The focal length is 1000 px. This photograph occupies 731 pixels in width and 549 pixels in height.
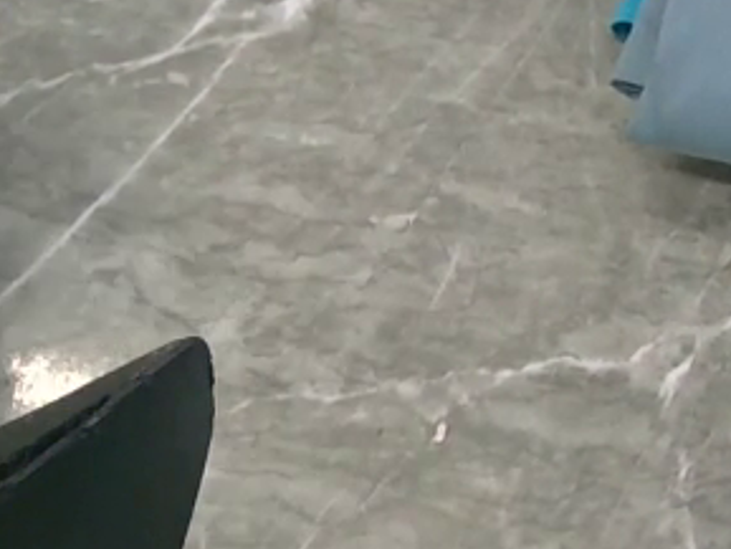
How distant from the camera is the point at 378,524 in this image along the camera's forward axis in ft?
1.16

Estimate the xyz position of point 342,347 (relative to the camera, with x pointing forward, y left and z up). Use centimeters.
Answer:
(37.4, 0.7, -2.7)

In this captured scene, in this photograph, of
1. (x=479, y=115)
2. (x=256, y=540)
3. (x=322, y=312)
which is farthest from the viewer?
(x=479, y=115)

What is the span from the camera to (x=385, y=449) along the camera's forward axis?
1.187 feet

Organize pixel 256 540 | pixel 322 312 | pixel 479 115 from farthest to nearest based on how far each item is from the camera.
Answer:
pixel 479 115 → pixel 322 312 → pixel 256 540

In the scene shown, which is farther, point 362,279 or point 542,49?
point 542,49

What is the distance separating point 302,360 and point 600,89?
6.56 inches

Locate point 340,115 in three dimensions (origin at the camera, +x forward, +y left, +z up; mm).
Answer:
(404, 9, 64)

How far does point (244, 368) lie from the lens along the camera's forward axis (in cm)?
37.2

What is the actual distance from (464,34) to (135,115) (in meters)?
0.14

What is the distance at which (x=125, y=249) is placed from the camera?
38.7cm

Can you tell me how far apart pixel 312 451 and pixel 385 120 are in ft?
0.44

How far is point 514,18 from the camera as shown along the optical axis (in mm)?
419

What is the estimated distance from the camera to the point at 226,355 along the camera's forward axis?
37.4cm

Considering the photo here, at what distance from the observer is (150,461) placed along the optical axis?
0.13 metres

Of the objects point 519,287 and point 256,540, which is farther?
point 519,287

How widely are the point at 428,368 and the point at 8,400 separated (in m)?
0.15

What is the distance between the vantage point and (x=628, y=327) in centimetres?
37.5

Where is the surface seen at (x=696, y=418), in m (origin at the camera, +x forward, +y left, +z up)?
(0.363, -0.125, -0.055)

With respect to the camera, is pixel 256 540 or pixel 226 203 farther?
pixel 226 203

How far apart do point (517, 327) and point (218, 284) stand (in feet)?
0.37

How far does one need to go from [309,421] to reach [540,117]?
0.15 meters

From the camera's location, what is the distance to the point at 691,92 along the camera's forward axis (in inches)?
12.76
